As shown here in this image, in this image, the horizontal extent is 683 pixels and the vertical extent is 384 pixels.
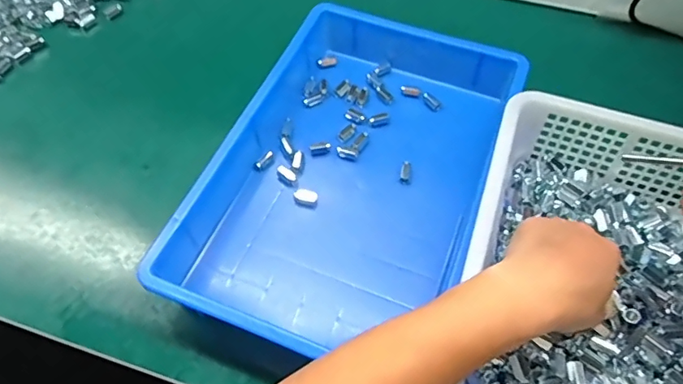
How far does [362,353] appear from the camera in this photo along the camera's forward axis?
32.0 centimetres

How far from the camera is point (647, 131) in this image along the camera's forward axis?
46.4cm

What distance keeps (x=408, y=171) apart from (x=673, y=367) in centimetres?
27.3

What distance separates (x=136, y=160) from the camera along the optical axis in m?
0.615

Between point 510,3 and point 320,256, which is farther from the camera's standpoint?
point 510,3

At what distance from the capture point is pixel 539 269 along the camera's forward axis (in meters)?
0.342

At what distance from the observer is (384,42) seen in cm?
58.9

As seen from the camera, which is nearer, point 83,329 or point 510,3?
point 83,329

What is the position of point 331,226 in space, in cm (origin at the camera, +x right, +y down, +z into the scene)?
(-1.0, 3.4, 50.9)

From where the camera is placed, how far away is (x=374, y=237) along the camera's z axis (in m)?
0.499

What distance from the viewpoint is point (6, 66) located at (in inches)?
24.17

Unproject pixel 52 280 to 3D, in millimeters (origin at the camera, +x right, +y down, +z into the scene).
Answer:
(-274, 84, 492)

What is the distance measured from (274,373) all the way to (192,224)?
15.1 cm

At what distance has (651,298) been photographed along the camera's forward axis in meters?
0.424

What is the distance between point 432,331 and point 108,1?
0.608m

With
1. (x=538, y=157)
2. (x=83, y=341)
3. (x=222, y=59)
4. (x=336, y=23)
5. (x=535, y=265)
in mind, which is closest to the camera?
(x=535, y=265)

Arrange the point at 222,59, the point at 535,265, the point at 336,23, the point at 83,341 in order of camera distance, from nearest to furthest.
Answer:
1. the point at 535,265
2. the point at 83,341
3. the point at 336,23
4. the point at 222,59

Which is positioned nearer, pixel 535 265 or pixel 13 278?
pixel 535 265

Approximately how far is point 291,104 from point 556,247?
31.8 centimetres

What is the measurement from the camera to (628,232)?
1.537 ft

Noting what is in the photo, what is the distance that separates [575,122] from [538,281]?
214 mm

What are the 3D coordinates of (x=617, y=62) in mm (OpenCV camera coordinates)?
(352, -166, 651)

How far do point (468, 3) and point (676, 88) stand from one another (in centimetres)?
27.7
